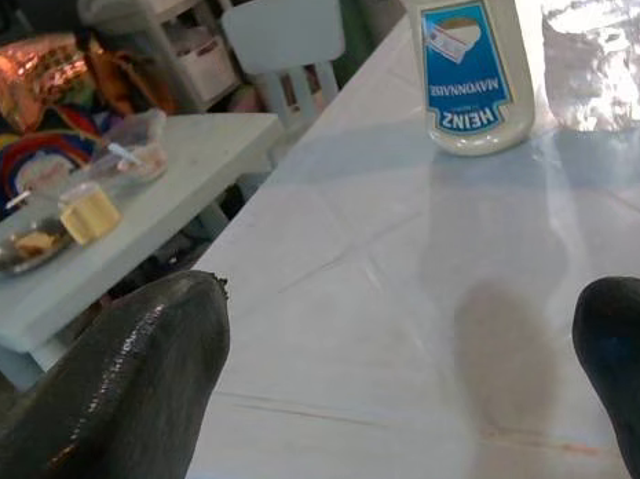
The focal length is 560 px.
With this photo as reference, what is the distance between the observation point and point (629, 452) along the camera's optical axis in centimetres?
8.3

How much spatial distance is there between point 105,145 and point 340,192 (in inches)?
44.67

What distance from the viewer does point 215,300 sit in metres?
0.098

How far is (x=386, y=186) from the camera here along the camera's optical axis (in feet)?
1.038

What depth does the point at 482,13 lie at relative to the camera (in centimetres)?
26.8

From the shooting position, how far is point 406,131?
36.8 centimetres

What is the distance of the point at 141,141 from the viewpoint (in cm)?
128.1

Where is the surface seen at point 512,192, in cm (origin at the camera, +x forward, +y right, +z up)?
(27.0, 9.4, 2.3)

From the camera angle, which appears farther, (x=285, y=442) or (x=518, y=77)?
(x=518, y=77)

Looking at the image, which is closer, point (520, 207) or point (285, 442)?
point (285, 442)

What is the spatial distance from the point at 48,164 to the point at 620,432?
1498 millimetres

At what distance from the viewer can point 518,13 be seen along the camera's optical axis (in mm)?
294

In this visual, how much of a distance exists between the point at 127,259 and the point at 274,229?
2.383ft

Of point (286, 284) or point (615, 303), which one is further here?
point (286, 284)

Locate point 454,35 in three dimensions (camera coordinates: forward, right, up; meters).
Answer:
(0.276, 0.066, 0.100)

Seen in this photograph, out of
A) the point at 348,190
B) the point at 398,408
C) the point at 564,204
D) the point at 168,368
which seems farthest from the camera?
the point at 348,190

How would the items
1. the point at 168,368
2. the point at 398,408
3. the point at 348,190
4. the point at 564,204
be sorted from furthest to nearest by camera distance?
the point at 348,190
the point at 564,204
the point at 398,408
the point at 168,368

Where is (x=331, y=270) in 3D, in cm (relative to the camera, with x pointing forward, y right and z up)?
(26.8, 0.5, -1.5)

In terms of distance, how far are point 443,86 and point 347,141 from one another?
10.6 cm

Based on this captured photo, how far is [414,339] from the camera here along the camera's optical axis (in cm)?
21.1

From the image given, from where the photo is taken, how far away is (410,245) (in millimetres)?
262

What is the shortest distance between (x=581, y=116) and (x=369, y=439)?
0.680ft

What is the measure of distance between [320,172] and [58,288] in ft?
2.397
